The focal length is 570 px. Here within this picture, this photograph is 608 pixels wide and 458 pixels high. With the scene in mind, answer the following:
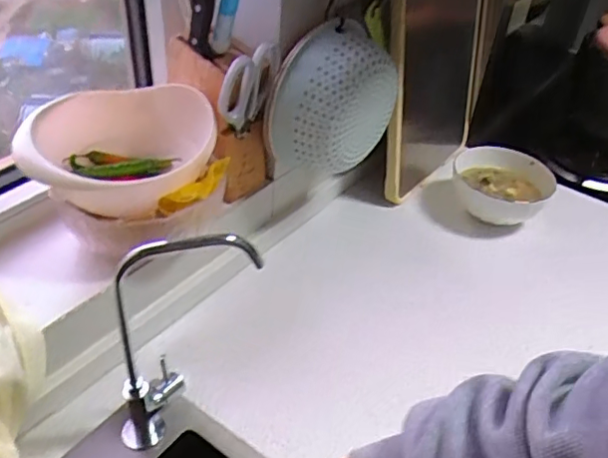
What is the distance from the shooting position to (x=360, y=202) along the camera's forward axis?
0.960 m

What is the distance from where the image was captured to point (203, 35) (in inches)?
26.41

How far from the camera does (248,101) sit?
2.257ft

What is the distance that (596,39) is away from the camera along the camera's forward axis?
109.4 centimetres

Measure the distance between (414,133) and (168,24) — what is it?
1.891 ft

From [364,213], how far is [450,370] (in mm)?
346

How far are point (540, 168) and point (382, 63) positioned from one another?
0.422 meters

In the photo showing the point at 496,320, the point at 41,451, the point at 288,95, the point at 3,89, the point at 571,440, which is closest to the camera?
the point at 571,440

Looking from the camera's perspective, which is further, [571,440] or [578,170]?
[578,170]

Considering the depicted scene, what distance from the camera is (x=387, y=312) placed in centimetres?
98.9

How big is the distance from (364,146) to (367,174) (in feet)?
0.584

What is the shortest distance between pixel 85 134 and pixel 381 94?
0.394 m

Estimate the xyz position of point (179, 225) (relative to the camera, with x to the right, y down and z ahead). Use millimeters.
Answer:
(-137, -4, 624)

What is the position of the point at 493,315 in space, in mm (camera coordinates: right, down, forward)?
(337, 154, 1001)

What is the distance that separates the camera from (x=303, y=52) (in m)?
0.671

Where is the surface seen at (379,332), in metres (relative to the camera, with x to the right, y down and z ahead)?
(0.134, 0.184, 1.004)

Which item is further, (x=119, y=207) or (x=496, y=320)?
(x=496, y=320)

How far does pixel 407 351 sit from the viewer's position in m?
1.022

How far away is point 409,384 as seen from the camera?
104.4 centimetres

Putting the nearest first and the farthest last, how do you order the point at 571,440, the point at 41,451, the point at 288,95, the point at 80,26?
the point at 571,440
the point at 41,451
the point at 288,95
the point at 80,26

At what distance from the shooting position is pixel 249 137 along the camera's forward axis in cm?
73.9

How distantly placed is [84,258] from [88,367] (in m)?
0.123
